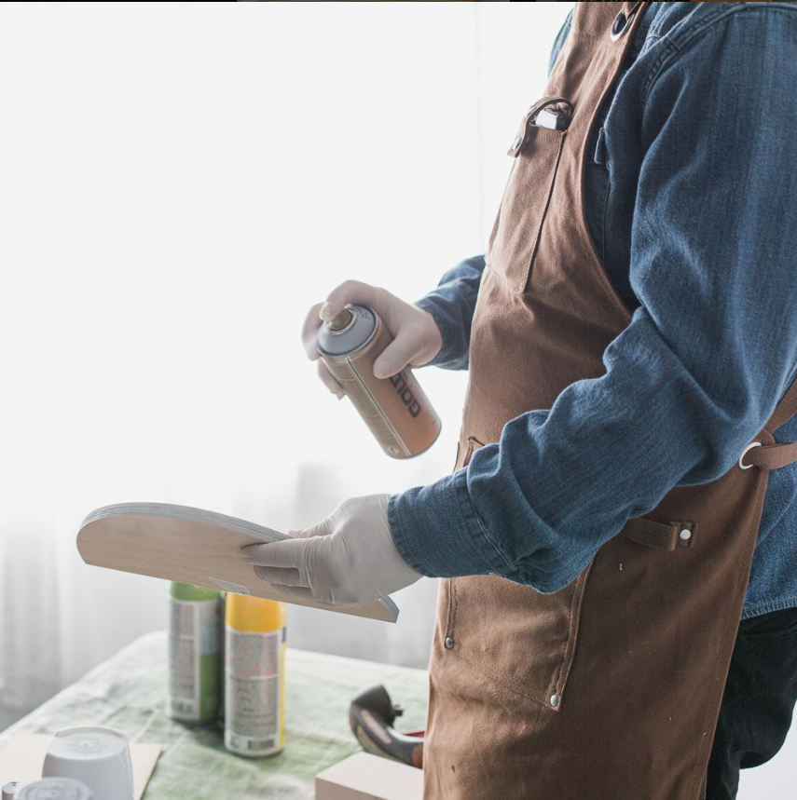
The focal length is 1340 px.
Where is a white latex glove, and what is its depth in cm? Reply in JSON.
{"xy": [336, 556], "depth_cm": 124.8}
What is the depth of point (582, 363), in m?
1.283
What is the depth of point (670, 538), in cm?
125.6
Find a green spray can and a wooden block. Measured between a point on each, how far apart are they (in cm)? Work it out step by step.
Green spray can: at (194, 654), depth ≈ 181.7 cm
Wooden block: at (192, 550), depth ≈ 130.1 cm
Difference in the image plane ≈ 21.3 cm
Depth difference = 181.7 − 130.1 = 51.6 cm
Straight-line distance = √(difference in the image plane² + depth difference²) = √(21.3² + 51.6²) = 55.8 cm
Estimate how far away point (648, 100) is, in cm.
118.8
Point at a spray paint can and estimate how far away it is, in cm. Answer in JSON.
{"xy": [254, 675], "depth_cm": 173.2}
